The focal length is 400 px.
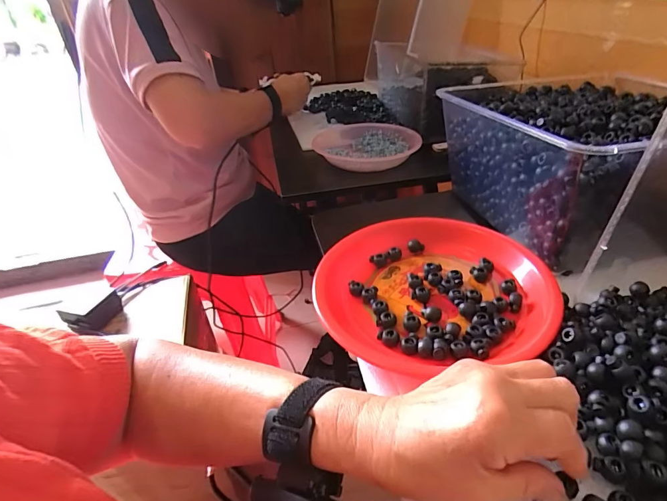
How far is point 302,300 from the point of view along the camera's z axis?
61.52 inches

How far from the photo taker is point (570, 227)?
37.0cm

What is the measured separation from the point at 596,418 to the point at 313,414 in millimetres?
197

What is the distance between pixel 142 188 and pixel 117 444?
0.65 metres

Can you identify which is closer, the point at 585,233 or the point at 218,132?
the point at 585,233

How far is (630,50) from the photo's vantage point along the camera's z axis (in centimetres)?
58.6

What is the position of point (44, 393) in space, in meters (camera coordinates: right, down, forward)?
(-0.161, 0.080, 0.242)

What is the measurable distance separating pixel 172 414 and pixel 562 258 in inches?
15.04

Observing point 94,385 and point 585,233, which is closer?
point 94,385

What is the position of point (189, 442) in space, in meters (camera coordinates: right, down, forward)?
(-0.099, 0.135, 0.291)

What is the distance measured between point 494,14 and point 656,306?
0.81 m

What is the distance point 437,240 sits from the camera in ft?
1.51

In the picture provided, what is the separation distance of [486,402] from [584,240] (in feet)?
0.86

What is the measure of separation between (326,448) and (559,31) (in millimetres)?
818

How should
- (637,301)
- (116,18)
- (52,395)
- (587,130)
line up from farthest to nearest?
(116,18) > (587,130) > (637,301) > (52,395)

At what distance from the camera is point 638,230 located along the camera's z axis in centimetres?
39.5

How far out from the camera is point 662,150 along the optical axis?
31.7 cm

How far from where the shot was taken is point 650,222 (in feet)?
1.26

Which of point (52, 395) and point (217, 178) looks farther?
point (217, 178)

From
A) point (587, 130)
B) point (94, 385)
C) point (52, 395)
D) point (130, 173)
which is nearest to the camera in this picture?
point (52, 395)

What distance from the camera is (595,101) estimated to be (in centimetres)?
46.2

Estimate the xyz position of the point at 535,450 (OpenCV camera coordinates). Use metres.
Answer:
(0.106, 0.104, 0.197)

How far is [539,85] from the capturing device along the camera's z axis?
0.55 metres
